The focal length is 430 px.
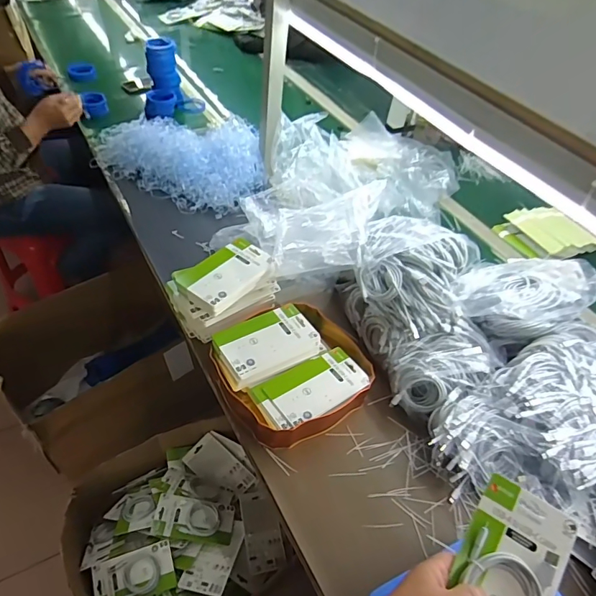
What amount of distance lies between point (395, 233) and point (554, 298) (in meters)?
0.30

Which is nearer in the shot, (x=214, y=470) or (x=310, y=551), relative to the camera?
(x=310, y=551)

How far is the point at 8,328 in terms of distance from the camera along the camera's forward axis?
1.35m

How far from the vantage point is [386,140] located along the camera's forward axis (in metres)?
1.40

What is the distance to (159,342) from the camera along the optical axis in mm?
1721

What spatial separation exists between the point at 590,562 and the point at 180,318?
2.707 ft

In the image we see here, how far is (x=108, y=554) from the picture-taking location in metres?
0.89

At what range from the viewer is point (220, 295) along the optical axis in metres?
0.79

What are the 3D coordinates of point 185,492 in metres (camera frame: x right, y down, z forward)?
(-0.278, 0.481, 0.976)

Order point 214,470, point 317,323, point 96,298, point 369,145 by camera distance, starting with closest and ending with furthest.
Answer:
point 317,323
point 214,470
point 369,145
point 96,298

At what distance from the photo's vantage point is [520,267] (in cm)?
81.7

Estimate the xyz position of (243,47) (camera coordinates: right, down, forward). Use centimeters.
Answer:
(-24.5, -106.7, 211.0)

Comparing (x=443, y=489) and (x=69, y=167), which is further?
(x=69, y=167)

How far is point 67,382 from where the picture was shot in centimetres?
152.2

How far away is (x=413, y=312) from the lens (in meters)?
0.79

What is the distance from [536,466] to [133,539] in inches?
34.15

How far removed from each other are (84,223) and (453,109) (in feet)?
4.44

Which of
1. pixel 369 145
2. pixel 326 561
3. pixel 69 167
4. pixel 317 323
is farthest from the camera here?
pixel 69 167

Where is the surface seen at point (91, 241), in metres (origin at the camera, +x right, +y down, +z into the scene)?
(-0.797, -0.196, 1.696)

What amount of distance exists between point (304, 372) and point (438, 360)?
0.24 metres

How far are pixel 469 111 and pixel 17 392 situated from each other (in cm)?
149.4

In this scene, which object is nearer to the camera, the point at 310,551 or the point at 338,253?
the point at 310,551

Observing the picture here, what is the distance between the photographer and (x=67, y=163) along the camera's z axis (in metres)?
1.75
